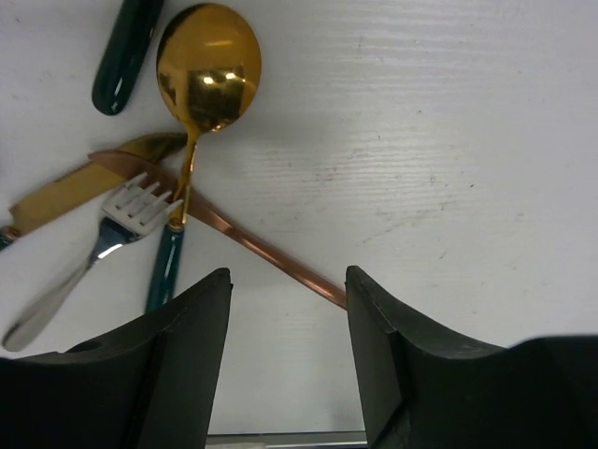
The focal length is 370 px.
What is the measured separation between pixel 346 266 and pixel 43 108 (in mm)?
167

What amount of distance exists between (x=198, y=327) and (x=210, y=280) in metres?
0.027

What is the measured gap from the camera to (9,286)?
21.5 centimetres

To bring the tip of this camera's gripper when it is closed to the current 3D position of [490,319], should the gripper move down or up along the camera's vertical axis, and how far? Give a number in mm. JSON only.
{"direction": "down", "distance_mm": 44}

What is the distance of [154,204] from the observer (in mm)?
184

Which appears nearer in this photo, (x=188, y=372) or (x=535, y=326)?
(x=188, y=372)

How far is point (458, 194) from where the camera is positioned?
19.1 centimetres

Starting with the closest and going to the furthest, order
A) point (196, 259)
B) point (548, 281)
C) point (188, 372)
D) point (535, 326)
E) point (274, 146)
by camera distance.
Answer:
1. point (188, 372)
2. point (274, 146)
3. point (196, 259)
4. point (548, 281)
5. point (535, 326)

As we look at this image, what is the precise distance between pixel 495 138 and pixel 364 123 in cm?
6.4

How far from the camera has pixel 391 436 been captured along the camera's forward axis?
2.99 inches

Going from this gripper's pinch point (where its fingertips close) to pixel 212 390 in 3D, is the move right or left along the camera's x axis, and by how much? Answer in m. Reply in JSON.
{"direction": "left", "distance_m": 0.023}

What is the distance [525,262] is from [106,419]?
9.19 inches

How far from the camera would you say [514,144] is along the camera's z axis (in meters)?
0.176

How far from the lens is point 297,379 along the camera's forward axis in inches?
11.12

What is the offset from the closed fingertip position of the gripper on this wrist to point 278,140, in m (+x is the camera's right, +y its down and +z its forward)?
(-0.005, -0.059, 0.021)

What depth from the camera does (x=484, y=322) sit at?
25.2 centimetres

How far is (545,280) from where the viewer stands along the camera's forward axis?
231 millimetres

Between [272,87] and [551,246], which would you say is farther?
[551,246]

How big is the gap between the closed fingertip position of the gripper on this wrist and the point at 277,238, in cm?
5.6

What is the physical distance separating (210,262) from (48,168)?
92 millimetres

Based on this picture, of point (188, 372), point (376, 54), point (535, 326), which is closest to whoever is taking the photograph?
point (188, 372)

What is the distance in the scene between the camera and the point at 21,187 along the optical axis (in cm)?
17.8

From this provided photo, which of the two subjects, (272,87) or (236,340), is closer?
(272,87)

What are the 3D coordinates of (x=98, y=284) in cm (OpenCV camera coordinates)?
(-12.0, 3.4, 21.7)

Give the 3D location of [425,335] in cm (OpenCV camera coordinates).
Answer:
(2.7, 2.3, 7.9)

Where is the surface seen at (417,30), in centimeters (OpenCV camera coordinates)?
(4.7, -7.9, 14.6)

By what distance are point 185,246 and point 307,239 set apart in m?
0.067
